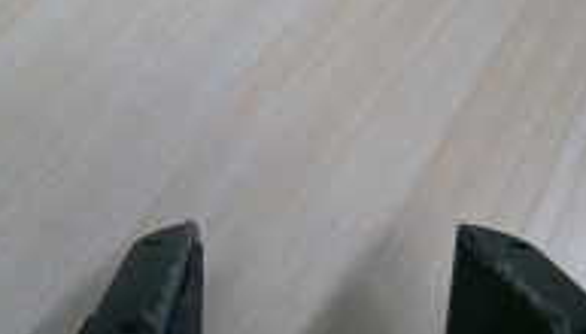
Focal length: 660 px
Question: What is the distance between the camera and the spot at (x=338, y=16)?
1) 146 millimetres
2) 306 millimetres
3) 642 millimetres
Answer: 1

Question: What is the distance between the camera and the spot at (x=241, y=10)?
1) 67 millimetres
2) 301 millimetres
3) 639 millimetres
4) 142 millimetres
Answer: 4

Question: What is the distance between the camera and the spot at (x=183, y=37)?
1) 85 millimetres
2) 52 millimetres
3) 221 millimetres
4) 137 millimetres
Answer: 4

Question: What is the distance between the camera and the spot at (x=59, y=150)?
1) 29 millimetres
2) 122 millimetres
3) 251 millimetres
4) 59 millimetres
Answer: 2

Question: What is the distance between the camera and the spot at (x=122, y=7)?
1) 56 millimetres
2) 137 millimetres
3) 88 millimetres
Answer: 2

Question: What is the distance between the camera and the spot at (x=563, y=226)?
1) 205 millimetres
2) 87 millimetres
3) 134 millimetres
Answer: 3

